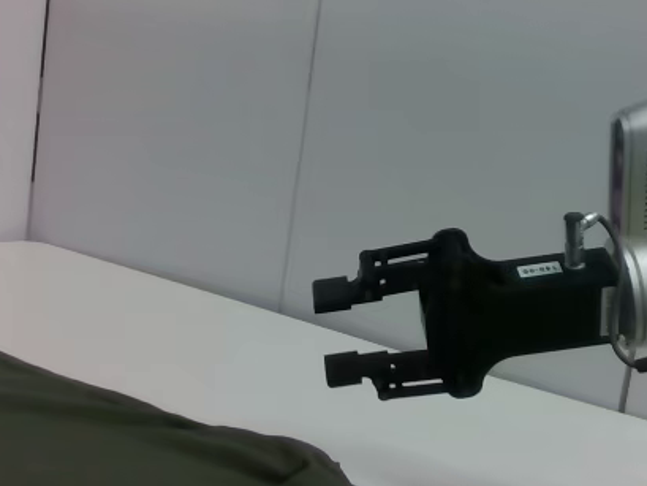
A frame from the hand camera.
Query: Let me know the depth of the surface at x=117, y=285. [millimeters]
Result: 1068
Query: The surface at x=347, y=154 or the surface at x=84, y=49: which one is farther away from the camera?
Result: surface at x=84, y=49
Query: Where along the depth axis is the surface at x=537, y=35, counting from the camera (millimeters)?
Result: 874
Query: does the surface at x=105, y=249 sit closer to the lens than the surface at x=295, y=37 does
Result: no
Query: How far are the surface at x=537, y=35 and the surface at x=105, y=249 from each other (millimeters)?
Result: 582
Query: How much distance separates the camera from the surface at x=193, y=312 (millimeters)?
Result: 1001
